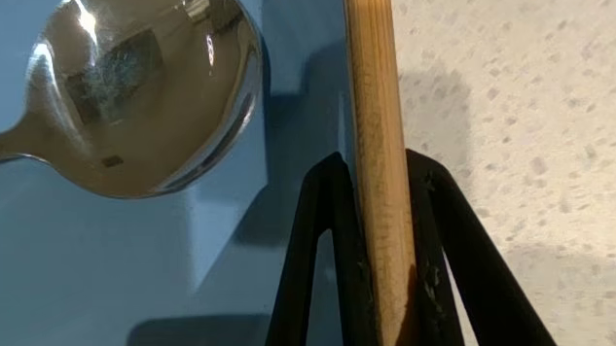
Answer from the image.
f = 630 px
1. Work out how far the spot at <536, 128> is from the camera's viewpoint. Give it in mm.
196
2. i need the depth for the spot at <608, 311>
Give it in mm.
181
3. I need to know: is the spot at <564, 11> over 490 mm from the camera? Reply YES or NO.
NO
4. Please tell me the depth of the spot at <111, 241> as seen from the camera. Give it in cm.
16.5
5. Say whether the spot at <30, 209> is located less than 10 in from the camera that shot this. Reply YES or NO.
YES
